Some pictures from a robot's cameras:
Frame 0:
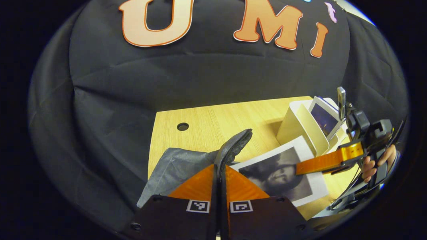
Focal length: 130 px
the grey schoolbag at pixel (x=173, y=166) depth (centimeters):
38.1
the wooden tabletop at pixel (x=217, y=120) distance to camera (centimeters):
62.3
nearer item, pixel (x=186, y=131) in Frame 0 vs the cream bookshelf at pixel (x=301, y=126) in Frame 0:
cream bookshelf at pixel (x=301, y=126) in Frame 0
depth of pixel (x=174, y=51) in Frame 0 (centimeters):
42.9
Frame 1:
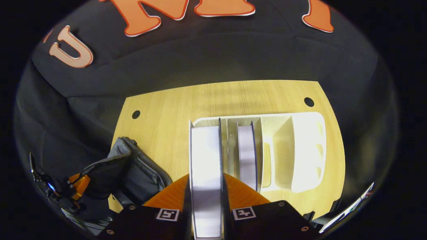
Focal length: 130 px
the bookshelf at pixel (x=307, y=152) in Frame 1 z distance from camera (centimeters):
25.0
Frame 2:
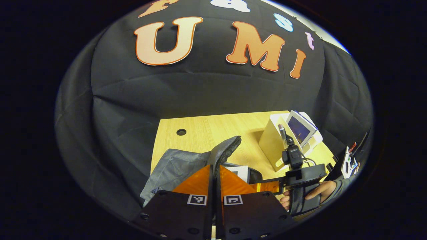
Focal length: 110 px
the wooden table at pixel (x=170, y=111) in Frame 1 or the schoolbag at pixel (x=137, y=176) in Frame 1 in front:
schoolbag
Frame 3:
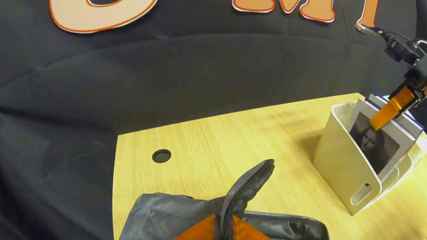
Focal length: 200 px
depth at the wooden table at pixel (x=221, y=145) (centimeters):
58.9
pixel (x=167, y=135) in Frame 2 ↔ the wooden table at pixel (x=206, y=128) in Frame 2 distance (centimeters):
23.1
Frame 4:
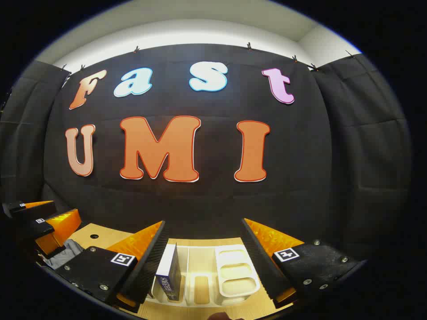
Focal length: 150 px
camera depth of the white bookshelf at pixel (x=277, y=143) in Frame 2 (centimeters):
40.4
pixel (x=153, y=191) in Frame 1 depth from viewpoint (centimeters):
36.6
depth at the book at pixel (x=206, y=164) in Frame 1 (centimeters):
12.6
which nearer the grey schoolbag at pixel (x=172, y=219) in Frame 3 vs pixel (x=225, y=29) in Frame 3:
grey schoolbag at pixel (x=172, y=219) in Frame 3
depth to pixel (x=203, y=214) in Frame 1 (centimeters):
10.2
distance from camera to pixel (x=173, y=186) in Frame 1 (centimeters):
10.9
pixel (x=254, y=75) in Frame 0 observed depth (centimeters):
59.8
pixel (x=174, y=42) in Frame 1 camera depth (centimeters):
32.2
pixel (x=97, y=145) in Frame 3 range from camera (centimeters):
60.7
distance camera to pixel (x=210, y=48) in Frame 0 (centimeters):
45.0
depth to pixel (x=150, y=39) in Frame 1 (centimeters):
29.1
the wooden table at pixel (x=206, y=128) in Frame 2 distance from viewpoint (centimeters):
62.4
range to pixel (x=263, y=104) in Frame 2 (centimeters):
75.4
